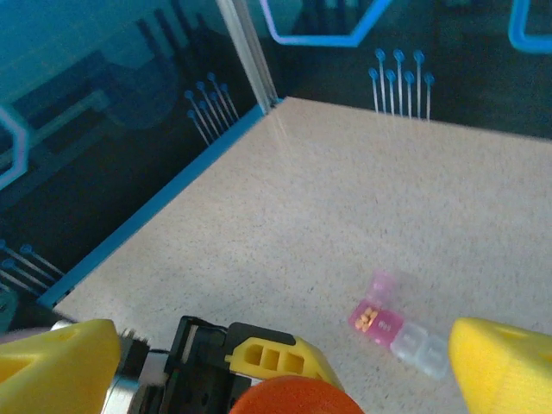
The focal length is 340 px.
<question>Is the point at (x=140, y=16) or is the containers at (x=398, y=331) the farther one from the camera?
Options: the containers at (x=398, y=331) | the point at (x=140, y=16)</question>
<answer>the point at (x=140, y=16)</answer>
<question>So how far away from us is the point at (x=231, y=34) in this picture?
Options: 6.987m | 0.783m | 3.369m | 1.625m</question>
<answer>0.783m</answer>
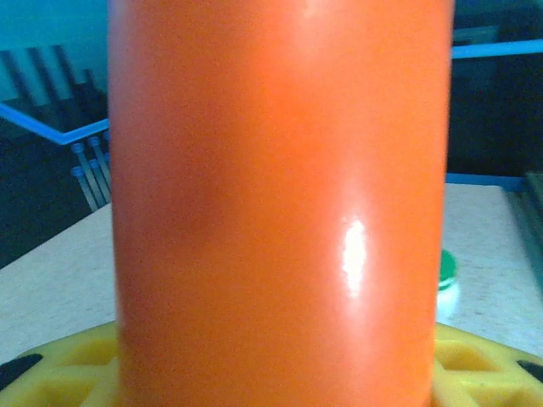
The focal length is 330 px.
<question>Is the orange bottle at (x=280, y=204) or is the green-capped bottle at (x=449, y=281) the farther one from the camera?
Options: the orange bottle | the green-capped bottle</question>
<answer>the green-capped bottle</answer>
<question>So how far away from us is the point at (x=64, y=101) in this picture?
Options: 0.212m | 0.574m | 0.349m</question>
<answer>0.574m</answer>
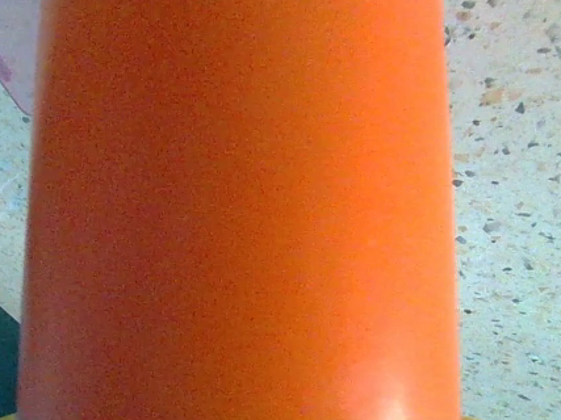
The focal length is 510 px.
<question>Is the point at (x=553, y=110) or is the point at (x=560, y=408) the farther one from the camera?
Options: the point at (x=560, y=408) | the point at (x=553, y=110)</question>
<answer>the point at (x=560, y=408)</answer>
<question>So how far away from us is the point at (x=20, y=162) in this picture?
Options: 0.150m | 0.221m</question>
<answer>0.221m</answer>
